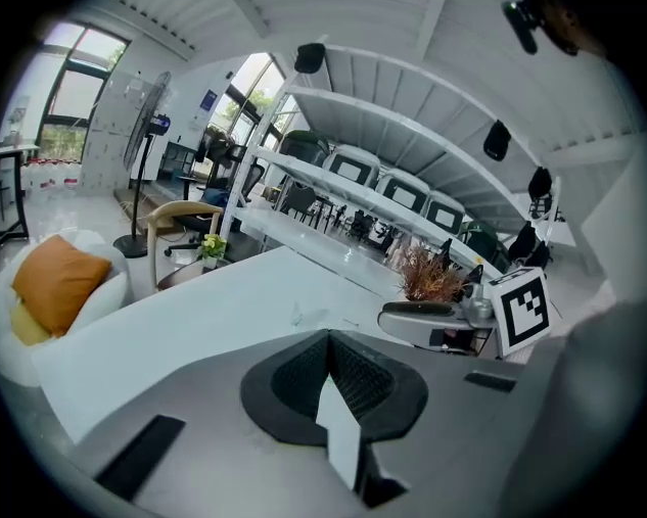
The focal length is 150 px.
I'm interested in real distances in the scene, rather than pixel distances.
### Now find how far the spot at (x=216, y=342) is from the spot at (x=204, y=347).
0.017 m

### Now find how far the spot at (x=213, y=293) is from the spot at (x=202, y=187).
3.745 m

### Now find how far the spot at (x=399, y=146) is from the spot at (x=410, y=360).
1.130 m

